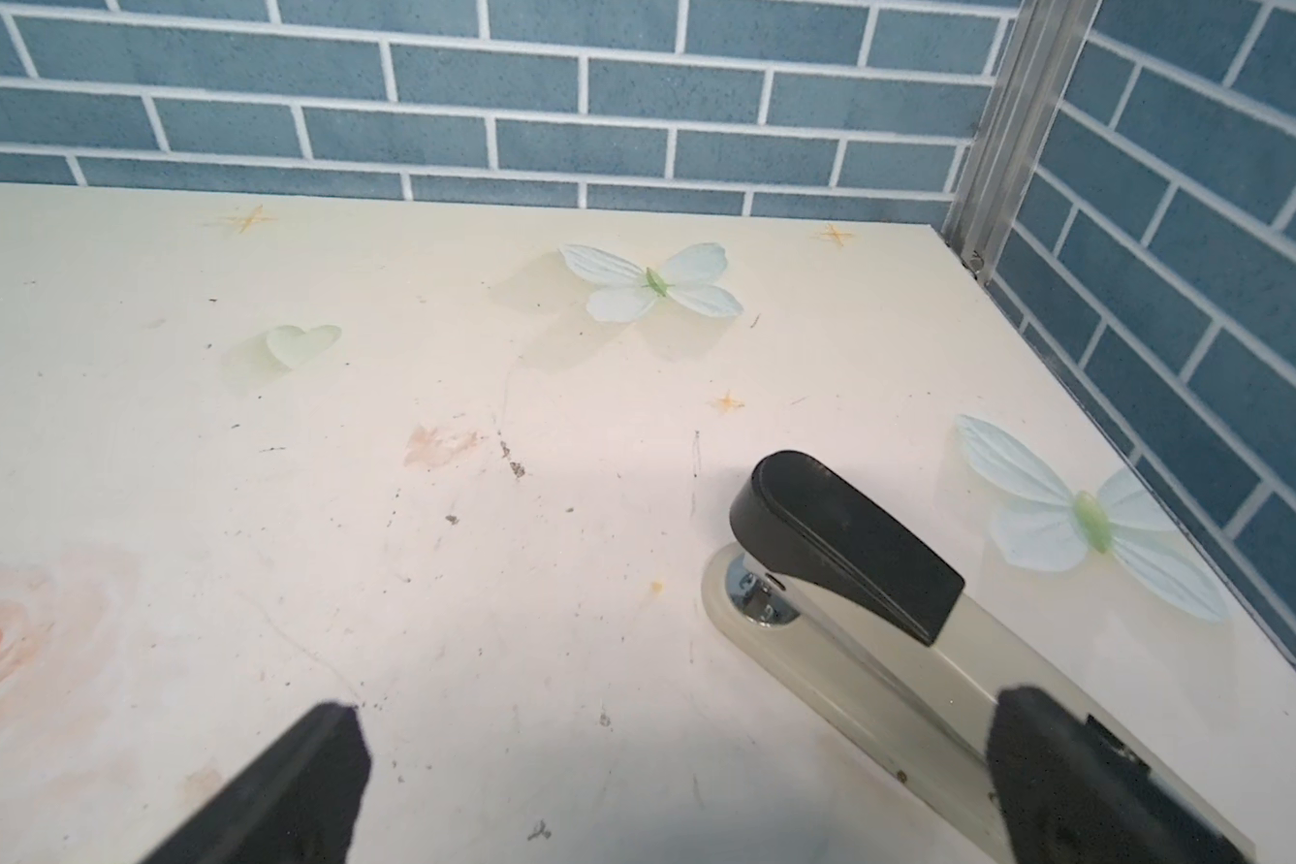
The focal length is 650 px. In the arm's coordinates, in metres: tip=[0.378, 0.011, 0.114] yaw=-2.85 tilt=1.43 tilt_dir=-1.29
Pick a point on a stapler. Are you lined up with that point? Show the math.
Stapler: pixel (847, 550)
Spot straight below the gripper: below the image
Gap right in the image ≈ 0.055 m
Gap up in the image ≈ 0.069 m
Image right, in the arm's axes = (cos(yaw), sin(yaw)) = (cos(-2.85), sin(-2.85)) = (-0.958, -0.287)
Image up, in the arm's axes = (-sin(yaw), cos(yaw)) = (0.287, -0.958)
Move = gap right * image right + gap up * image up = 0.055 * (-0.958, -0.287) + 0.069 * (0.287, -0.958) = (-0.033, -0.082) m
Goal = tip + move = (0.378, 0.011) + (-0.033, -0.082) = (0.345, -0.071) m
Length of the move = sqrt((-0.033)^2 + (-0.082)^2) = 0.088 m
Lined up (within 0.02 m)? 0.088 >= 0.02, so no
